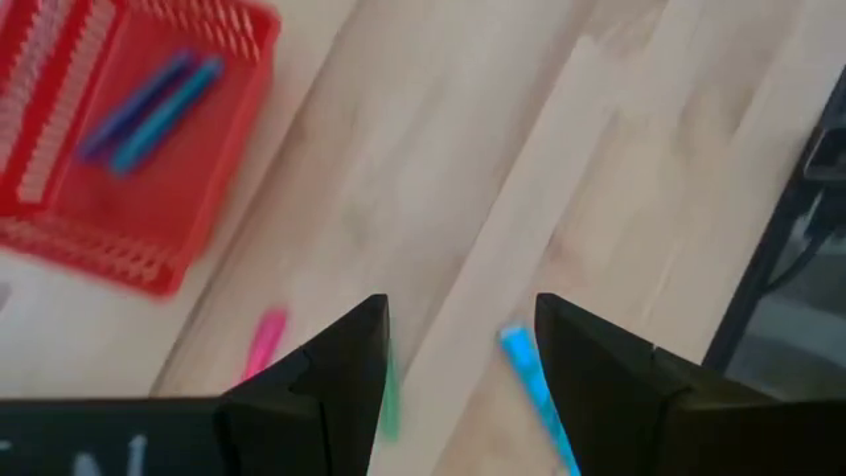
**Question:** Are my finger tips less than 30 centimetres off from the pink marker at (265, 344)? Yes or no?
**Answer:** yes

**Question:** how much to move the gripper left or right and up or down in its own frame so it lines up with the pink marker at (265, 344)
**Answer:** left by 11.1 centimetres and down by 9.5 centimetres

